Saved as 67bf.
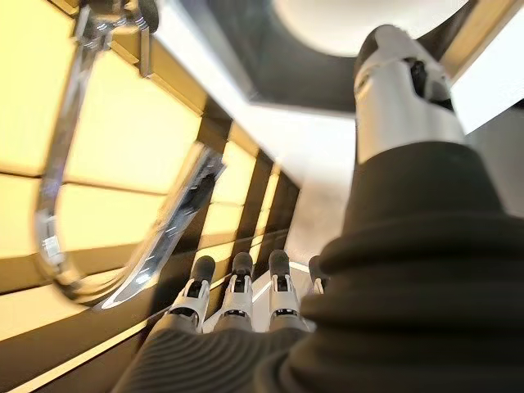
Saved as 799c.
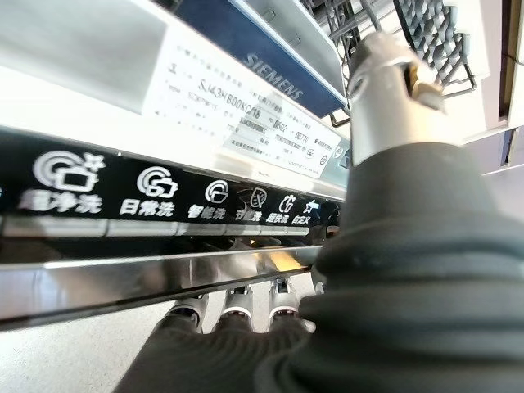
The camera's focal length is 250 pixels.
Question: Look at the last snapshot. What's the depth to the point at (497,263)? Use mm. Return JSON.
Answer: {"result_mm": 42}

